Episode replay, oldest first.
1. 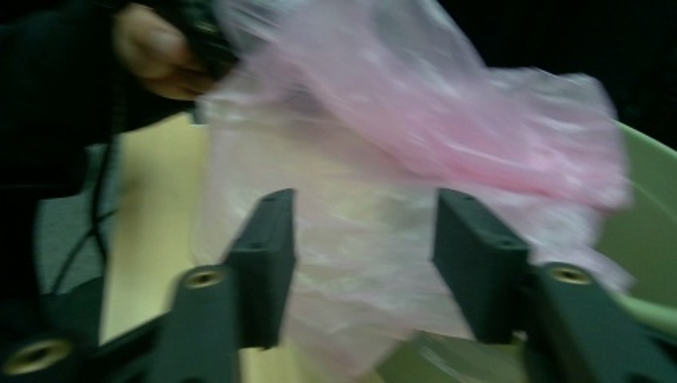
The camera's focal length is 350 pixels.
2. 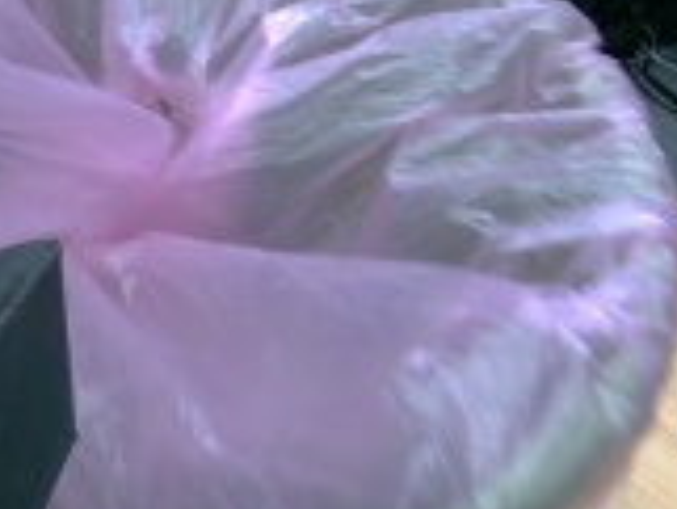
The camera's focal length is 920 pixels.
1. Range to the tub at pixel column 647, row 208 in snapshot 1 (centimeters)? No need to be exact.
24 centimetres
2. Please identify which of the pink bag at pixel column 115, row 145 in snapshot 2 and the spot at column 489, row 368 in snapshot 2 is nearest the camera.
the spot at column 489, row 368 in snapshot 2
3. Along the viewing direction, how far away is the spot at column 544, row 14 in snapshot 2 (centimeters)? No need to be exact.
19 centimetres
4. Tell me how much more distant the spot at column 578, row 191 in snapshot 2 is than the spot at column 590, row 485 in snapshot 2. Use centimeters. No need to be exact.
4 centimetres
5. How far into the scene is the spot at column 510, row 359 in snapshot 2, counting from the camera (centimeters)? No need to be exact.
13 centimetres
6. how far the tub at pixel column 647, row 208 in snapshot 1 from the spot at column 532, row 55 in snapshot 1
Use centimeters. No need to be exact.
149 centimetres
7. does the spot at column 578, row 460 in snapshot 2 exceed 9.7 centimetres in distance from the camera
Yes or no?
yes
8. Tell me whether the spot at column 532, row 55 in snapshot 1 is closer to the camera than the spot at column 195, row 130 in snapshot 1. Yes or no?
no
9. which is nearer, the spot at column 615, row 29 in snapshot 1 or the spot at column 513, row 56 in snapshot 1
the spot at column 615, row 29 in snapshot 1
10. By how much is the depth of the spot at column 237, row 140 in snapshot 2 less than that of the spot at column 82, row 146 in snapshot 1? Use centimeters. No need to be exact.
13 centimetres
